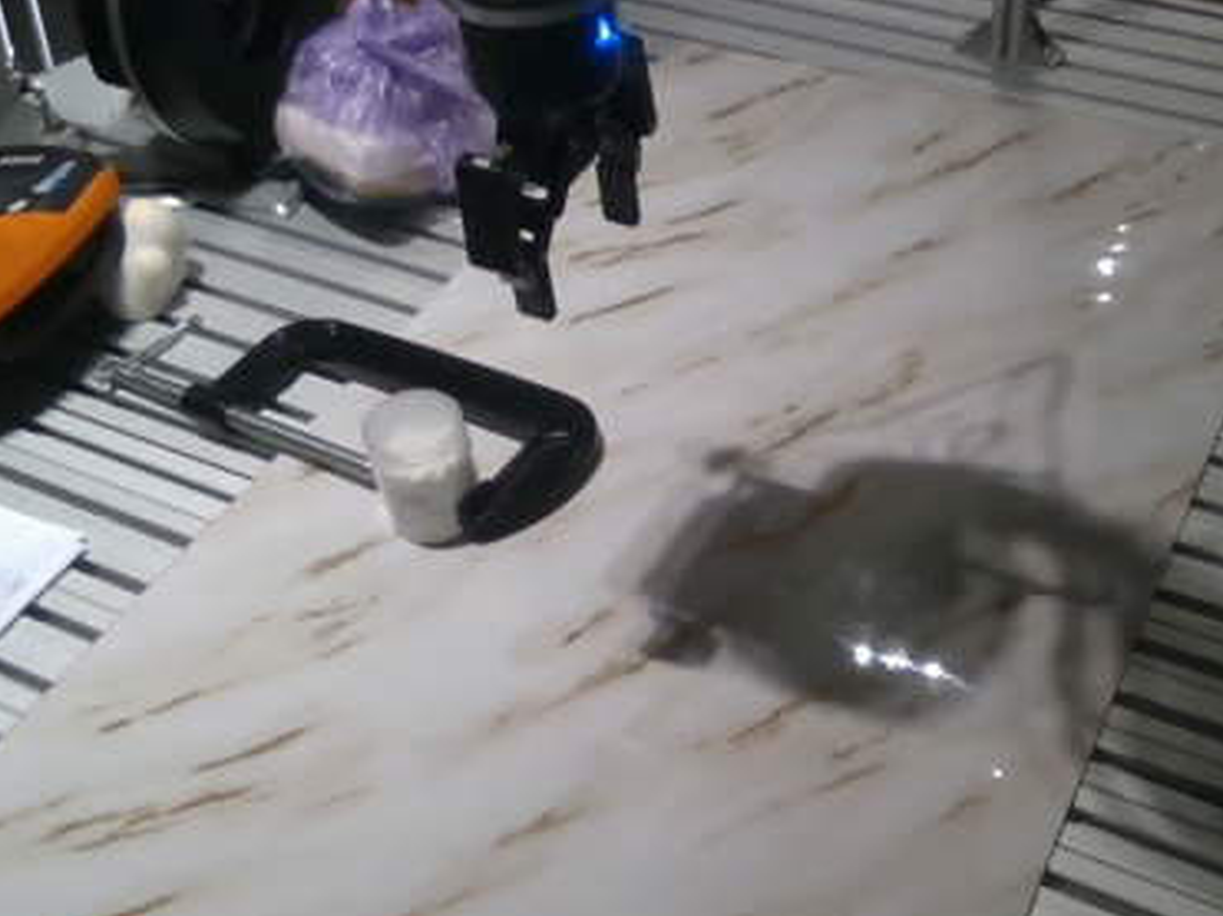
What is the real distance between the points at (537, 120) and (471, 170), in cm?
4.2
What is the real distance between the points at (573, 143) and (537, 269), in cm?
6.6
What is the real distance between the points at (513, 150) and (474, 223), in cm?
4.0
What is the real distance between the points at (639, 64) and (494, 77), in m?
0.109
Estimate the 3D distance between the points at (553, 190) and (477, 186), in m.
0.043
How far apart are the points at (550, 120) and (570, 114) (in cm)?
1.8
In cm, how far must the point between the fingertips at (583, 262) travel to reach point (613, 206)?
4.3
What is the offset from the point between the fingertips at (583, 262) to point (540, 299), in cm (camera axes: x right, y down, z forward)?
-1.7, 2.7, -4.0
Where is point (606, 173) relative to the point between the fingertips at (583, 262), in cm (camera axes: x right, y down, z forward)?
1.2, -5.0, 0.5
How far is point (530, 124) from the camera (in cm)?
73.4
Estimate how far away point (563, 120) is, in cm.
75.5
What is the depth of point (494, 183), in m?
0.721
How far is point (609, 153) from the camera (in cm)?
83.0
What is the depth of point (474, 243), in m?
0.750
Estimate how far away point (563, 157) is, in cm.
75.2
